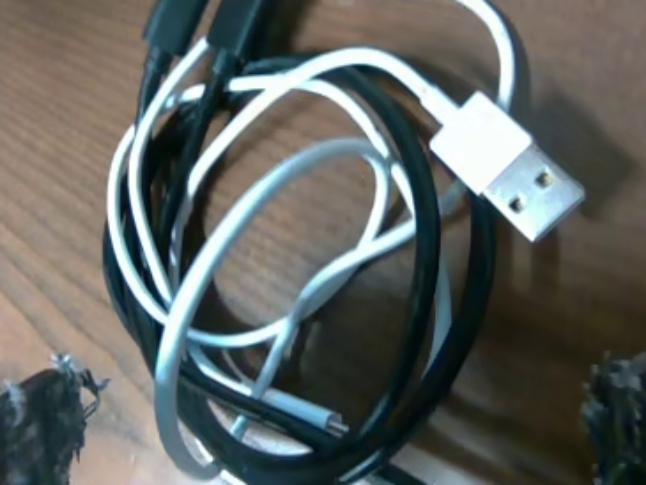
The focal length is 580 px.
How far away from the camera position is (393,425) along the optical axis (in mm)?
109

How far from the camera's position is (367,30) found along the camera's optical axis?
5.55 inches

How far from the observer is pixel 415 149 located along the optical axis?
0.371ft

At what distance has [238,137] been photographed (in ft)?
0.505

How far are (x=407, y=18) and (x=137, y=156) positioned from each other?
76 mm

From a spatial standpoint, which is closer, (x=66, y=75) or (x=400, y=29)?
(x=400, y=29)

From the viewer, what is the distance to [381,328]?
130 mm

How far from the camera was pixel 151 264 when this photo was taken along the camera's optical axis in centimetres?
14.3

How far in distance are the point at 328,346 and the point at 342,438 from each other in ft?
0.080

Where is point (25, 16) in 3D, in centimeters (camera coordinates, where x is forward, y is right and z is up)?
(20.3, -10.8, 8.2)

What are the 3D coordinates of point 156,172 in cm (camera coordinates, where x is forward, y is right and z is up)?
(15.6, -4.5, 1.9)

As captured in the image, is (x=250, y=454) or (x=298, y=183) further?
(x=298, y=183)

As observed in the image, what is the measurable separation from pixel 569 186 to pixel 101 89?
0.146 metres

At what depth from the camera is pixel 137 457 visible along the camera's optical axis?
0.155 meters

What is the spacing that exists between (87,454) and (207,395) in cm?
5.6

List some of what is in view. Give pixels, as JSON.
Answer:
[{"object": "white cable", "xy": [508, 165]}]

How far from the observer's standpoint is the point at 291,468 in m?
0.113

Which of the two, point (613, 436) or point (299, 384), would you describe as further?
point (299, 384)
